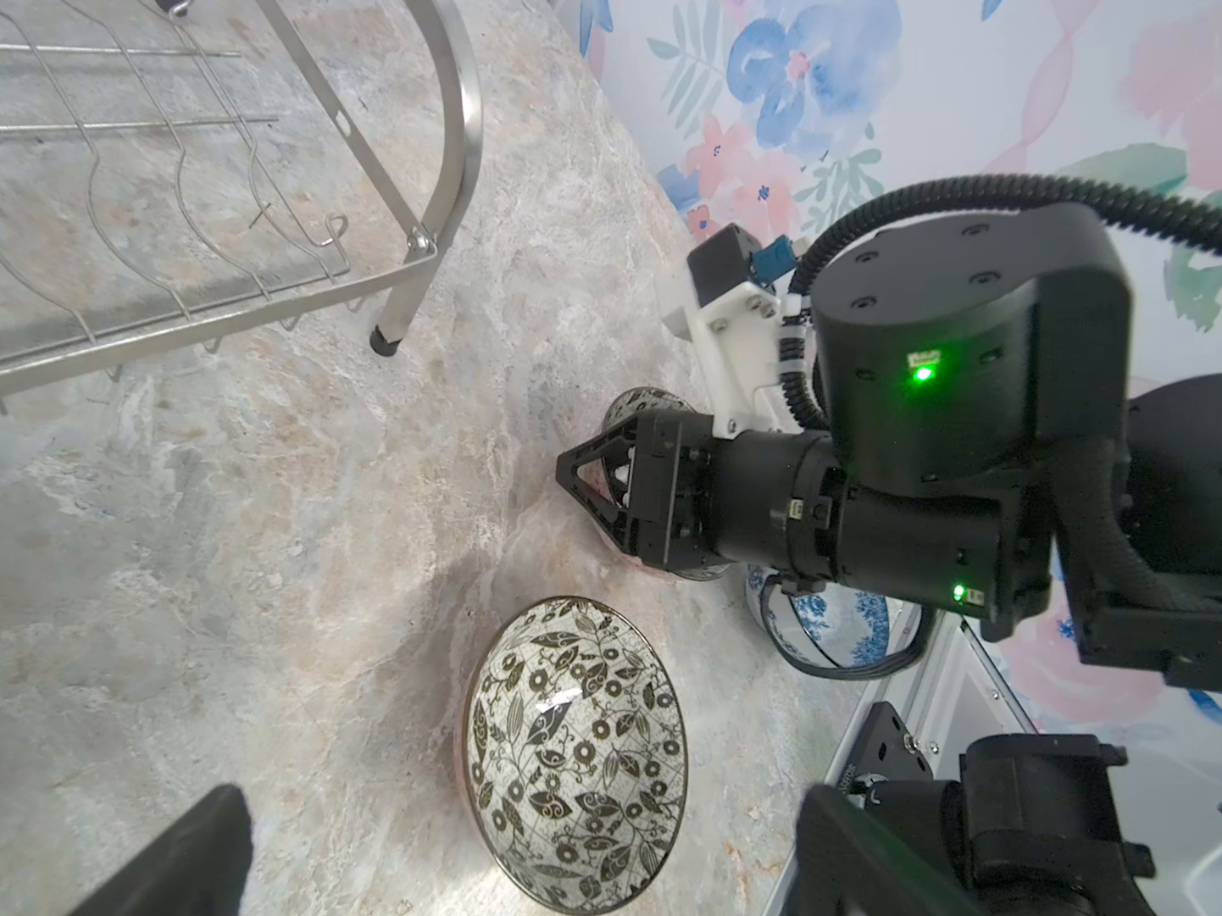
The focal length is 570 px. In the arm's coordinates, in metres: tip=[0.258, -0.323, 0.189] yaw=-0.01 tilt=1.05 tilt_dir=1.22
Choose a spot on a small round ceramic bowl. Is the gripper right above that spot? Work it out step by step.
Small round ceramic bowl: at (574, 755)
Where the gripper would land: (301, 816)
Offset right in the picture ≈ 0.127 m
Offset up in the picture ≈ 0.024 m
Picture right, in the arm's axes = (cos(yaw), sin(yaw)) = (cos(-0.01), sin(-0.01)) = (1.000, -0.010)
Picture up, in the arm's axes = (-sin(yaw), cos(yaw)) = (0.010, 1.000)
Move = offset right × picture right + offset up × picture up = 0.127 × (1.000, -0.010) + 0.024 × (0.010, 1.000) = (0.127, 0.023) m
Goal = tip + move = (0.258, -0.323) + (0.127, 0.023) = (0.385, -0.300) m
Length of the move = √(0.127² + 0.023²) = 0.129 m
Lined up (within 0.02 m)? 0.129 ≥ 0.02, so no
